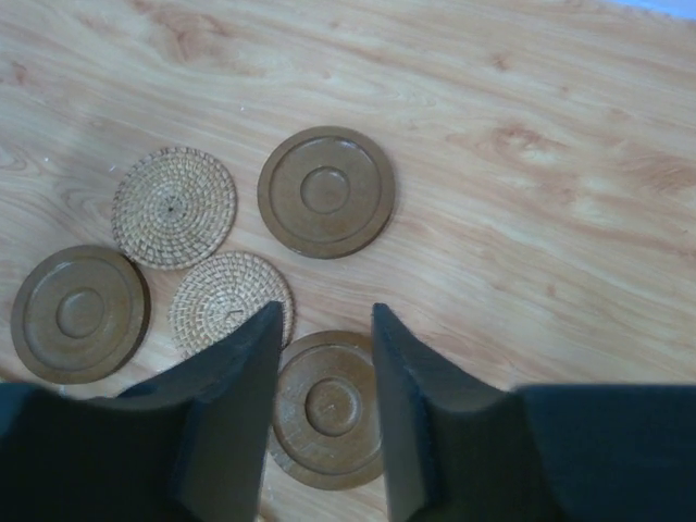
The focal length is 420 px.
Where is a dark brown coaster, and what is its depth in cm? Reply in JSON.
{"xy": [324, 434], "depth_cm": 30.0}
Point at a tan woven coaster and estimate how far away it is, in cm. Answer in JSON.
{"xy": [175, 201], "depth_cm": 35.4}
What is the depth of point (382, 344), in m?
0.109
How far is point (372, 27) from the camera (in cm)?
37.6
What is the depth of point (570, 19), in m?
0.362
